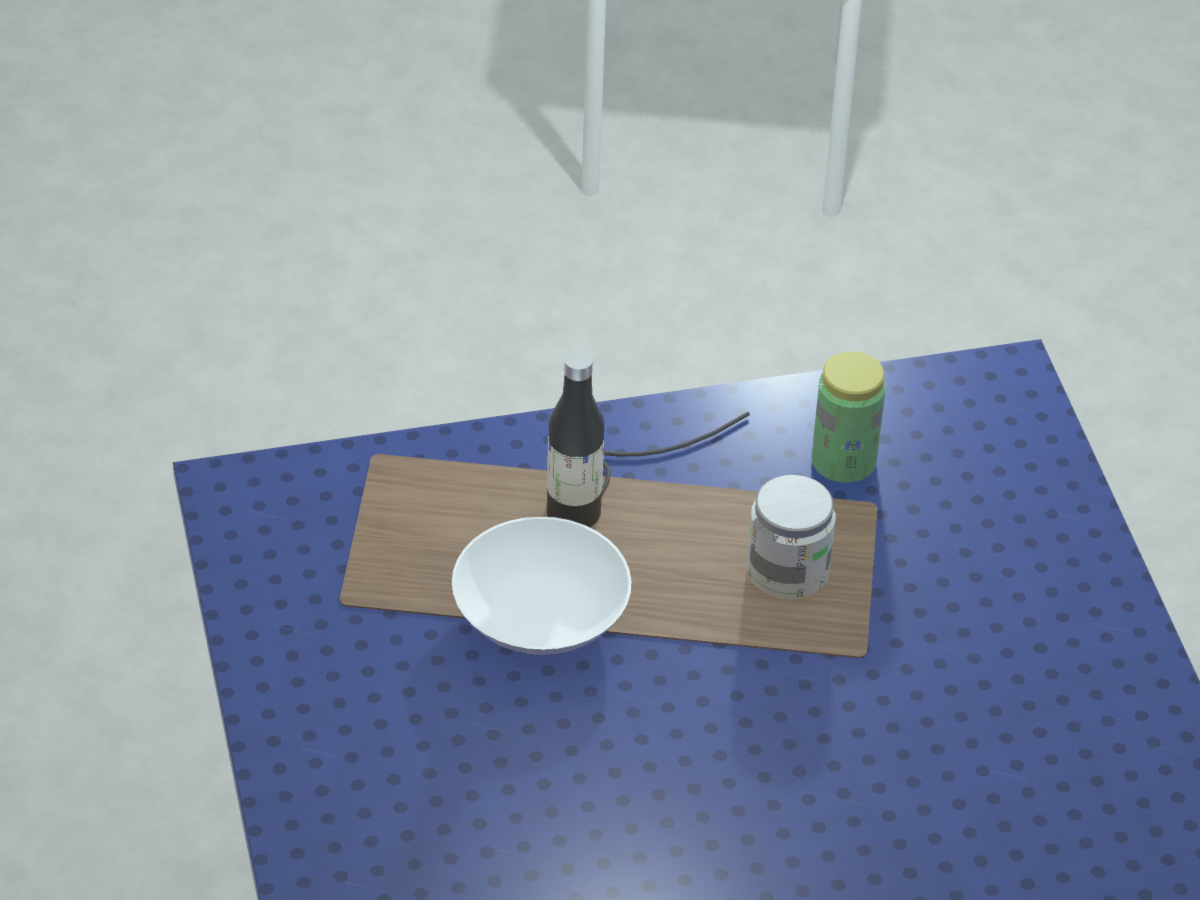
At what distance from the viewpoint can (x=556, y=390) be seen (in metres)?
5.009

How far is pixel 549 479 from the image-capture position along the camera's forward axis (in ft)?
12.029

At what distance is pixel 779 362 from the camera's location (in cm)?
506.4

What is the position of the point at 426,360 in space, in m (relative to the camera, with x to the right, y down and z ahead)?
(-0.259, -0.133, 5.046)

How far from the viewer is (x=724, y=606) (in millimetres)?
3626

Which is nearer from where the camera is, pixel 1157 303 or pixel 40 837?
pixel 40 837

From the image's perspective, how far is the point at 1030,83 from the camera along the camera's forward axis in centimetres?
554.5

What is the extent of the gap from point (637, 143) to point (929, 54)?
54.2cm

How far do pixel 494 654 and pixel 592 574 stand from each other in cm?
14.3

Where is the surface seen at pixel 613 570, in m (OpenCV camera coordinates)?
(0.014, 0.128, 3.609)

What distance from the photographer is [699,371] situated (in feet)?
16.554

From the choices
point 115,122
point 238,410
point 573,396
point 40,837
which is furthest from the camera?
point 115,122

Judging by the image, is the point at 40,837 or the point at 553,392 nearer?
the point at 40,837

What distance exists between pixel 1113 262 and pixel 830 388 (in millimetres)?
1674

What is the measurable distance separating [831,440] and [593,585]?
0.319 m

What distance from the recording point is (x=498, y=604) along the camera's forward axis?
11.851ft

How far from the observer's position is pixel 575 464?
362.4 cm
